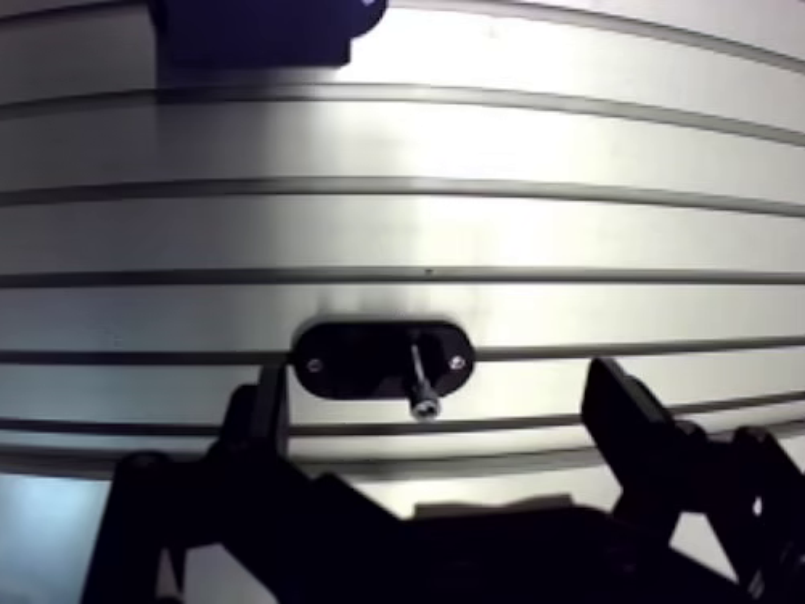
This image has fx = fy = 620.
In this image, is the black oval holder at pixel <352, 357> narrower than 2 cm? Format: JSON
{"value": false}
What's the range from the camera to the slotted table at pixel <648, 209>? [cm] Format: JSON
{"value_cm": 33.1}
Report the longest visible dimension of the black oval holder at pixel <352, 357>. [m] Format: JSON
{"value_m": 0.106}
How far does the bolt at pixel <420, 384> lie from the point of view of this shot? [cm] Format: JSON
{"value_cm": 32.0}
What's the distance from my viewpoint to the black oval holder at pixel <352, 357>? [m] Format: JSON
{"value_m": 0.346}
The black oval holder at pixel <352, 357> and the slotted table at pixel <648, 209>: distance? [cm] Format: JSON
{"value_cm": 19.8}
